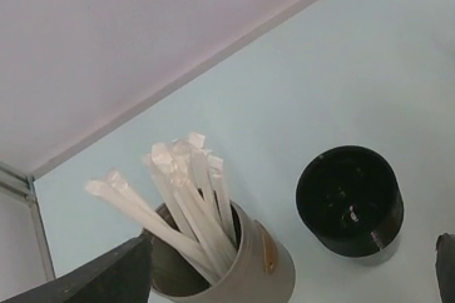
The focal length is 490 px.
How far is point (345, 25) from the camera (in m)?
0.68
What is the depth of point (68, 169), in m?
0.73
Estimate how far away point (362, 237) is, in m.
0.42
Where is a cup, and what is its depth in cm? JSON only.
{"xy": [350, 205], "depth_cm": 50.2}
